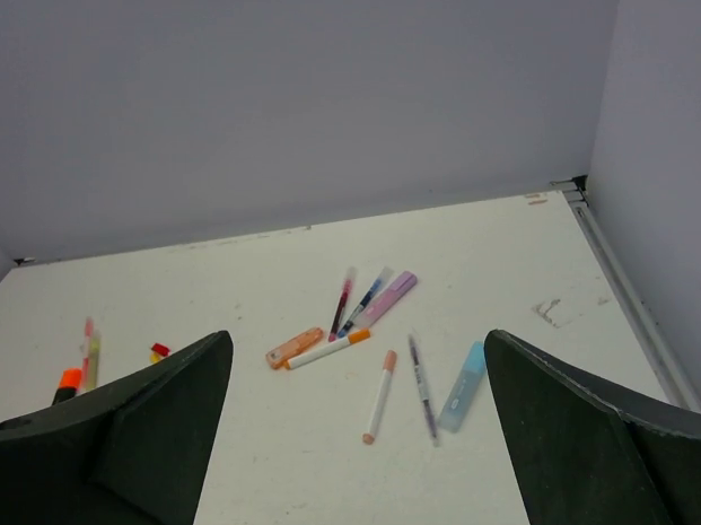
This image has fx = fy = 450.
does the orange-capped white pen at <329, 348> exceed 30 cm in distance from the camera
1) Yes
2) No
1)
Report the depth value at the orange highlighter at <295, 348>.
1) 61 cm
2) 28 cm
1)
How far is the peach-capped pen at <378, 396> from me, looking through this camera?
1) 6 cm
2) 12 cm
3) 25 cm
4) 54 cm
4)
For the light blue highlighter at <463, 385> and the purple highlighter at <388, 297>, whose distance to the camera is larger?
1) the purple highlighter
2) the light blue highlighter
1)
Report the depth value at the blue pen at <365, 302>.
1) 34 cm
2) 65 cm
2)
How far from the peach-capped pen at <378, 396> is the blue pen at <365, 302>?
1) 25 cm
2) 16 cm
2)
How far back from the lens is the point at <78, 277>?
1) 162 cm
2) 46 cm
3) 86 cm
3)
I'm wondering how far the light blue highlighter at <463, 385> is from the purple highlighter at <388, 297>.
1) 74 cm
2) 36 cm
3) 8 cm
4) 17 cm
4)
